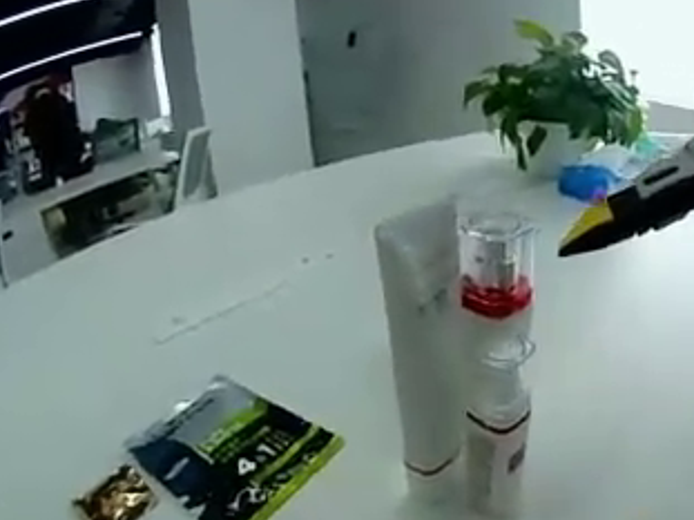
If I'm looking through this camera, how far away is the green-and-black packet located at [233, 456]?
roughly 12.9 inches
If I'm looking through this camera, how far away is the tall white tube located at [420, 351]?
roughly 8.7 inches
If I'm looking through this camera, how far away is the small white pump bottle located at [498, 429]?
roughly 8.5 inches
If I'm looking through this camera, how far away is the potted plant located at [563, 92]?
roughly 34.2 inches
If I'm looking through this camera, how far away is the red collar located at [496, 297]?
roughly 9.7 inches
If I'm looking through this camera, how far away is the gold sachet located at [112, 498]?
roughly 11.9 inches
